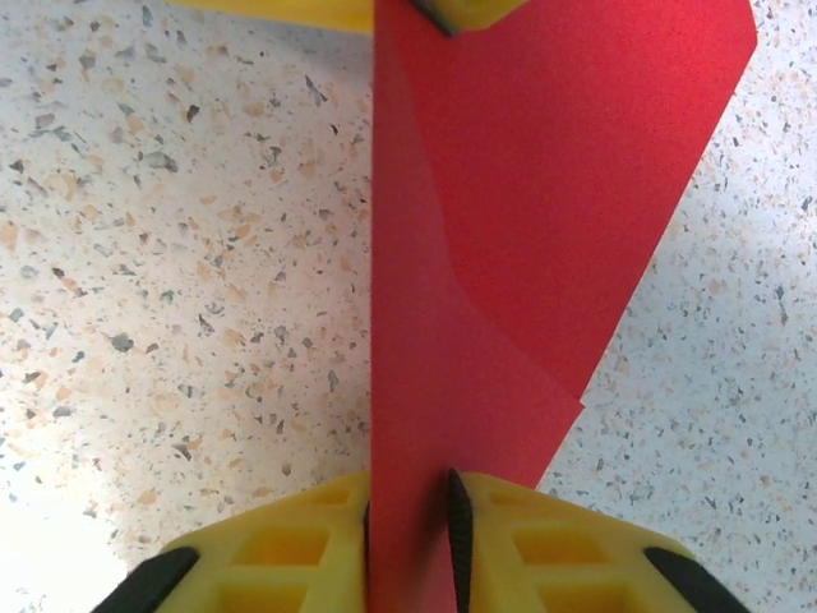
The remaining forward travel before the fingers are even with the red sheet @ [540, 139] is 57mm.
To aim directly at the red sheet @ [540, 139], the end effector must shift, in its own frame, up.
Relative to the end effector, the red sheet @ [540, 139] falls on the right.
